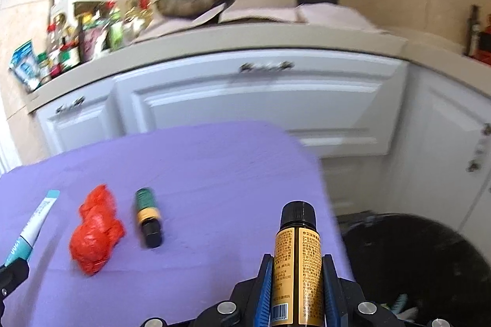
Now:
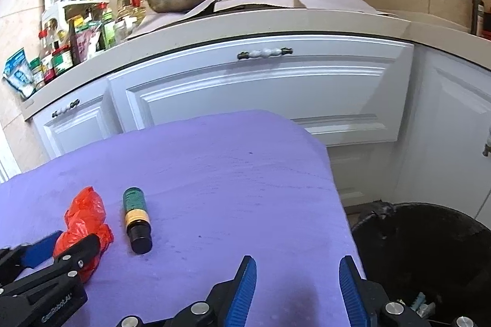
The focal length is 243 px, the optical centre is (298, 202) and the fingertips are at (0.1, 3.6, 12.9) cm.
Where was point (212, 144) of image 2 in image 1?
[216, 152]
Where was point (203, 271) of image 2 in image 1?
[211, 264]
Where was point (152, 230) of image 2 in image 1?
[163, 227]
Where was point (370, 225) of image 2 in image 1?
[356, 233]
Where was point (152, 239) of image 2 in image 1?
[162, 235]
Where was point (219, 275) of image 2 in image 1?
[230, 270]
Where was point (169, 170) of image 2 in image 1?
[177, 174]
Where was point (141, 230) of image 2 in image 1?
[154, 227]
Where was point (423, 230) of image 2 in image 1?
[406, 238]
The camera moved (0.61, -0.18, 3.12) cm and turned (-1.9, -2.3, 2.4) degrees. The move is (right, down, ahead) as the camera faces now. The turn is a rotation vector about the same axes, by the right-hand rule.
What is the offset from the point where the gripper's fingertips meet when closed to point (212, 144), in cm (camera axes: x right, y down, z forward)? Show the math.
Match in image 1: (216, 152)
Lens distortion: too large to triangulate
Estimated depth ≈ 28.5 cm
Right of the camera ≈ -10.8 cm
Down from the camera ≈ -7.3 cm
From the fingertips = (right, down, depth) - fingertips = (-10.8, -7.3, 28.5) - (0.1, 3.6, 12.9) = (-10.9, -10.9, 15.6) cm
Is that point where the fingertips would close? no
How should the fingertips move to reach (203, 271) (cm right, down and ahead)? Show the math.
Match in image 1: (211, 264)
Lens distortion: too large to triangulate
Estimated depth ≈ 15.6 cm
Right of the camera ≈ -6.7 cm
Down from the camera ≈ 4.8 cm
From the fingertips = (right, down, depth) - fingertips = (-6.7, 4.8, 15.6) - (0.1, 3.6, 12.9) = (-6.8, 1.2, 2.7) cm
Is that point where the fingertips would close? no
